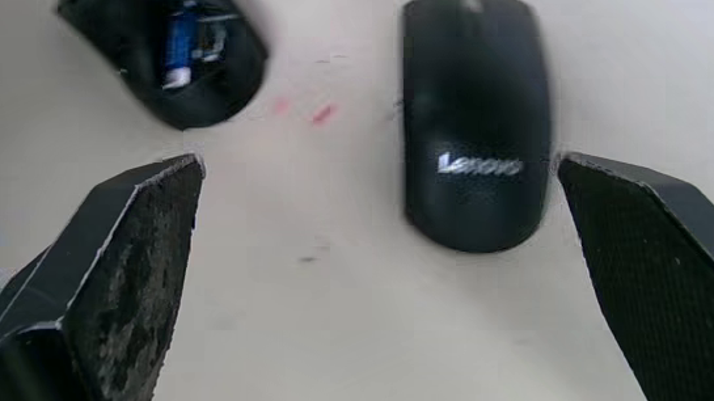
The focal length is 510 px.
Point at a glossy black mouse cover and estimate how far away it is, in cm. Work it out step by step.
Position in the image: (477, 102)
Edge pixels: (403, 123), (550, 120)
Size in the image = √((550 - 403)² + (123 - 120)²) = 147 px
Actual size ≈ 5.4 cm
Distance from the camera = focal length × actual size / size in the image = 510 × 5.4 / 147 = 18.7 cm
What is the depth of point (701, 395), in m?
0.063
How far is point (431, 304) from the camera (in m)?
0.179
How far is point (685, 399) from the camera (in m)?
0.065
